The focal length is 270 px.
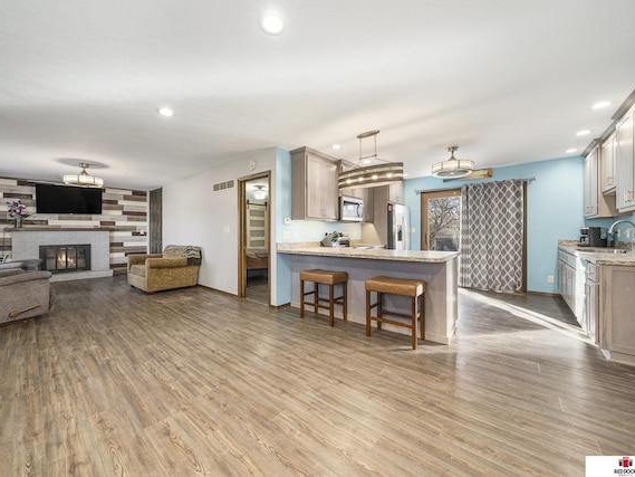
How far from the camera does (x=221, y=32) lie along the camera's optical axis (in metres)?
1.79

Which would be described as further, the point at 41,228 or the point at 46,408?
the point at 41,228

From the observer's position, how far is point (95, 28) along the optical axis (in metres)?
1.71

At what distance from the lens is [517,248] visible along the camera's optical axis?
5.26 metres

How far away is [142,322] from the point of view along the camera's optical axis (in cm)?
356

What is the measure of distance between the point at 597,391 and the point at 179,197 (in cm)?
747

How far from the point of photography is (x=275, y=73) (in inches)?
88.6

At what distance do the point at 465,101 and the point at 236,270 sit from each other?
13.7ft

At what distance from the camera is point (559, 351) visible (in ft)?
9.11

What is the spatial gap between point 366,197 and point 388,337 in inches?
134

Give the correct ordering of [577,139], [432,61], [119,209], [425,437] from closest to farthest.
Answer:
[425,437] → [432,61] → [577,139] → [119,209]

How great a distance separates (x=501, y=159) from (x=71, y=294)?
27.8 feet

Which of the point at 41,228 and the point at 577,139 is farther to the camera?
the point at 41,228

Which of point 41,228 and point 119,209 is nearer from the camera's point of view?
point 41,228

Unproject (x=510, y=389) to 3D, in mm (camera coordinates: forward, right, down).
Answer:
(2102, 1447, 1134)

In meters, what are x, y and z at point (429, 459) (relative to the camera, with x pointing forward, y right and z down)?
(1.44, 0.58, 1.15)

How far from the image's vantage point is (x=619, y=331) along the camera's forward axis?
99.5 inches

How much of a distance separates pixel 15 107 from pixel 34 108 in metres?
0.17

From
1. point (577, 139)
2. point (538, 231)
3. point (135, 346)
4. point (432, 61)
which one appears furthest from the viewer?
point (538, 231)

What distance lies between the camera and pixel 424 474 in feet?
4.44

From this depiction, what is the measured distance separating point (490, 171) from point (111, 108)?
626 cm

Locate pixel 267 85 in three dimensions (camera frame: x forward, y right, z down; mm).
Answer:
(2437, -458, -1375)

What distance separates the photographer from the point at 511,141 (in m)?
4.04
